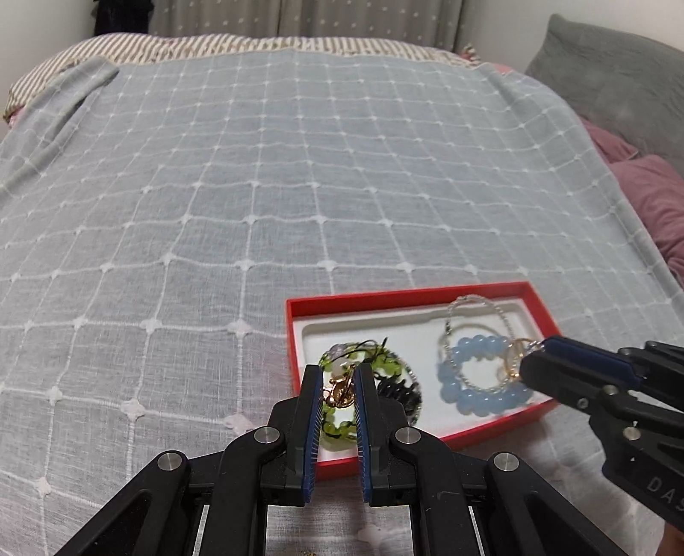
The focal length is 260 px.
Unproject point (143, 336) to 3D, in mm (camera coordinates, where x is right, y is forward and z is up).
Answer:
(-146, 189, -37)

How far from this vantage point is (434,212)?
1.112 feet

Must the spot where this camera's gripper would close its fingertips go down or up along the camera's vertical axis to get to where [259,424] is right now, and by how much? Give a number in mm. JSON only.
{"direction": "down", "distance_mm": 49}

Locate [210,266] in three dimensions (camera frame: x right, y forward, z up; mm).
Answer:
(-112, 242, 17)

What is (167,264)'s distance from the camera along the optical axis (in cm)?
23.6

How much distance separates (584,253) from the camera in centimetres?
33.2

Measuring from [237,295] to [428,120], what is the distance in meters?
0.495

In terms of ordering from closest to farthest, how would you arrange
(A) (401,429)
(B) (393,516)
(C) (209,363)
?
(A) (401,429) → (B) (393,516) → (C) (209,363)

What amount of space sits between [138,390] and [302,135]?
16.12 inches

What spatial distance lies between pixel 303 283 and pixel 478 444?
0.181 metres

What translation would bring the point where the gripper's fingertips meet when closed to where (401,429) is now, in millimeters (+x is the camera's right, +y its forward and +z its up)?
(18, -49, -7)

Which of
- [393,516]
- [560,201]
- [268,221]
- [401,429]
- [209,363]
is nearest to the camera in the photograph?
[401,429]

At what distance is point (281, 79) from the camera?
1.761 feet

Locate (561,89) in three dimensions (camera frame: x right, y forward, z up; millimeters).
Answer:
(1209, 1085, 1087)

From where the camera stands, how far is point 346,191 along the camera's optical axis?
1.120ft

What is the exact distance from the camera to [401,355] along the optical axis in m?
0.174

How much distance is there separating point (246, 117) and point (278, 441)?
1.697ft

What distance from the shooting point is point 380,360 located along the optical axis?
6.51 inches

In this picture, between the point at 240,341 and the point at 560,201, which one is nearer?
the point at 240,341

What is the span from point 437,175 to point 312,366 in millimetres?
371

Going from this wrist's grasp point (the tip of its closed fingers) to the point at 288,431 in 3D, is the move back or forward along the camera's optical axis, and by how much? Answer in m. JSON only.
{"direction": "back", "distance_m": 0.045}

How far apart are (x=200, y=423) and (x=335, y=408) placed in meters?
0.087

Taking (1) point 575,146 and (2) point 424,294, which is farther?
(1) point 575,146

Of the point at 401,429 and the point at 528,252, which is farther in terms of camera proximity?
the point at 528,252

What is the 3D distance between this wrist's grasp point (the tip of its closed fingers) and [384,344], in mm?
52

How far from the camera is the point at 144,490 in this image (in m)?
0.053

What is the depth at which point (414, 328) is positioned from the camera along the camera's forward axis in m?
0.186
